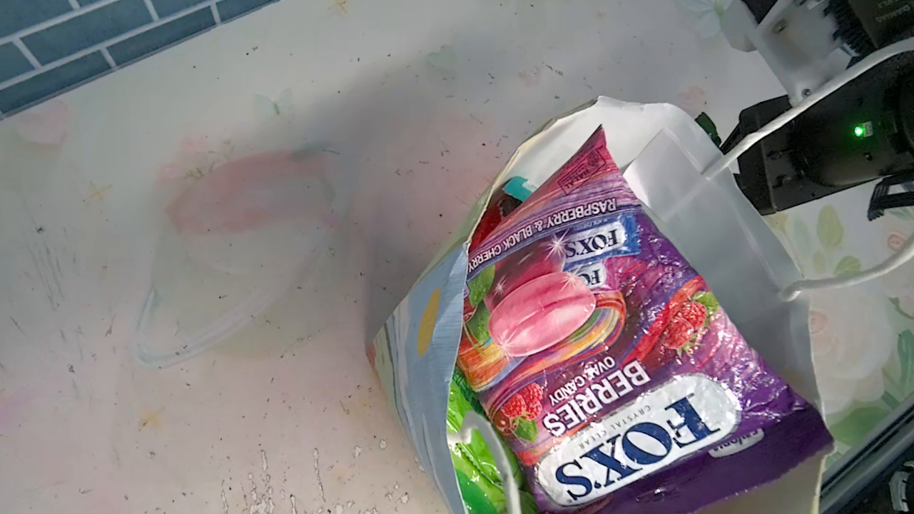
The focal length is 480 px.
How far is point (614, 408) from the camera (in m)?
0.232
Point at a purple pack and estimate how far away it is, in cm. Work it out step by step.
Pixel: (638, 407)
Edge pixels: (509, 443), (709, 291)
Apparent span = sqrt((709 - 509)^2 + (443 - 291)^2) = 251 px
Physical span: about 11.5 cm
Depth = focal length * physical span / apparent span = 480 * 11.5 / 251 = 22.0 cm
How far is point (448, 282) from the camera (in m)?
0.203
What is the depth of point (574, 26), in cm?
58.2
